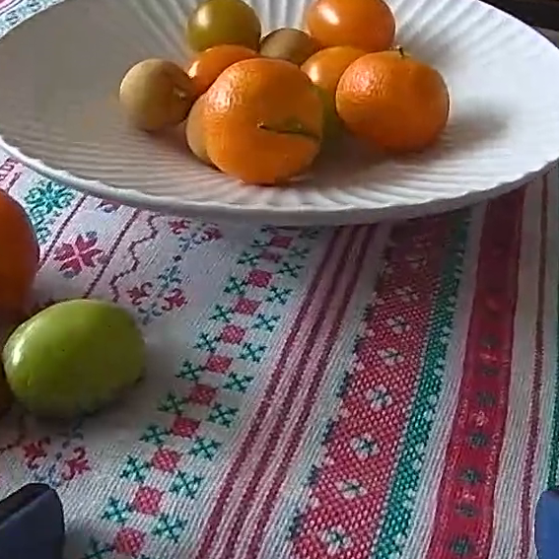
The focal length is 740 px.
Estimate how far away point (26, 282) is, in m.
0.19
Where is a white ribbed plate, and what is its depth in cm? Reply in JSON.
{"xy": [44, 91], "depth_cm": 23.5}
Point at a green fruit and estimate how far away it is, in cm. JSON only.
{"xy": [77, 353], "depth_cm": 16.1}
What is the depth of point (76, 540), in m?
0.15
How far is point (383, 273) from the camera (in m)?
0.22
